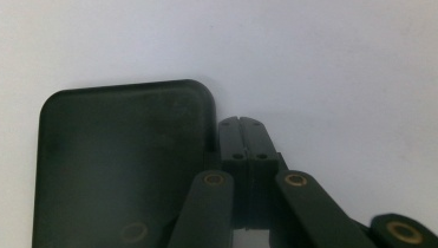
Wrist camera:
[INFO] the flat black rounded-corner slab located at x=123, y=176 camera depth: 8.5 centimeters.
[INFO] distance camera to pixel x=333, y=34: 11.8 centimeters.
[INFO] pixel x=393, y=136 depth estimate: 11.0 centimeters.
[INFO] the flat black rounded-corner slab located at x=123, y=176 / pixel x=388, y=45 distance: 12.4 centimeters.
[INFO] pixel x=277, y=112 → pixel x=393, y=136 length: 5.0 centimeters.
